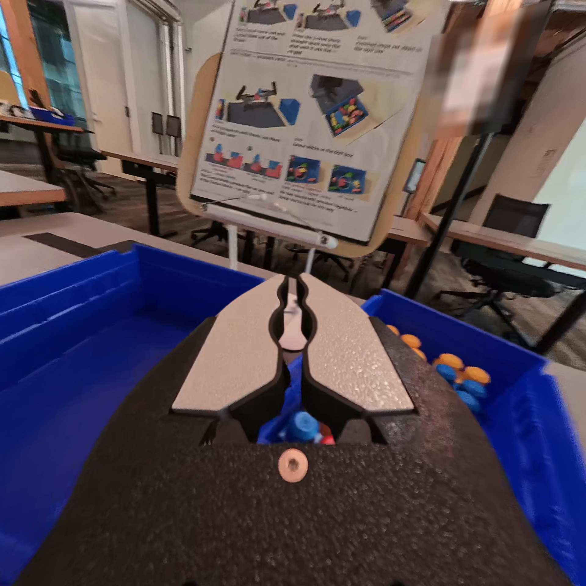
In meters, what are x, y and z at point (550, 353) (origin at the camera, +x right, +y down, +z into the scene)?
(2.019, 0.475, 1.926)

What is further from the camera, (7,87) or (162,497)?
(7,87)

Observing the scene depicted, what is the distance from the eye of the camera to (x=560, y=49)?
3.832 meters

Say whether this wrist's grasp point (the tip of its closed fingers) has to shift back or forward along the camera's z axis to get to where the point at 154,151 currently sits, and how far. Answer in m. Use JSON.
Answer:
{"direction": "forward", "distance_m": 4.463}

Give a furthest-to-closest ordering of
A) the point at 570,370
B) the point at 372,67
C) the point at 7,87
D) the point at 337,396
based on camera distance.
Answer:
the point at 7,87, the point at 570,370, the point at 372,67, the point at 337,396

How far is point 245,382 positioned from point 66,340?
13.76 inches

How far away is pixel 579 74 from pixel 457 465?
6.044m

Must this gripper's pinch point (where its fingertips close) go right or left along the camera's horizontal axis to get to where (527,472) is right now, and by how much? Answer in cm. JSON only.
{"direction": "right", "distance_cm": 20.8}

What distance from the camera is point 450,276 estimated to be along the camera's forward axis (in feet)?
10.351

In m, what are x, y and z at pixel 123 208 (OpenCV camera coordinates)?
(-2.175, -1.081, 3.159)

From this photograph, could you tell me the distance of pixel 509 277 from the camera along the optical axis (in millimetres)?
1897

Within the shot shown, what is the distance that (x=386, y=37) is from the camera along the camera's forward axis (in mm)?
306

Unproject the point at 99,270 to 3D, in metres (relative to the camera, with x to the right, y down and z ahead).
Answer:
(-0.254, -0.029, 0.322)

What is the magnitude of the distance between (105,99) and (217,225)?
13.505 feet

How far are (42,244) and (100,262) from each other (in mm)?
352

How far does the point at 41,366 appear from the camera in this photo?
27.7 centimetres

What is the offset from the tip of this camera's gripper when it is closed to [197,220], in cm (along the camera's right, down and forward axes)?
(-128.6, -96.9, 317.0)

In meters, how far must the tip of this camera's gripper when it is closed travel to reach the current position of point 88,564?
0.122

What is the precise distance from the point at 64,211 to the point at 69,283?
1.280 meters

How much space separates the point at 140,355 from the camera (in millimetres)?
319

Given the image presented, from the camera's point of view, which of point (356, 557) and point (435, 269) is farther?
point (435, 269)

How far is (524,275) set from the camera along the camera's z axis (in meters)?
1.900

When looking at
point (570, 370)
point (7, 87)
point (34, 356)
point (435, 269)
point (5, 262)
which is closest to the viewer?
point (34, 356)

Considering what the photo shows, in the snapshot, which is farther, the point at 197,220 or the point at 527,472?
the point at 197,220

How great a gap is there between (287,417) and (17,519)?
203 millimetres

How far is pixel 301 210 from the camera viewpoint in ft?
1.150

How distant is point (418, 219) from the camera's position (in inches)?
92.44
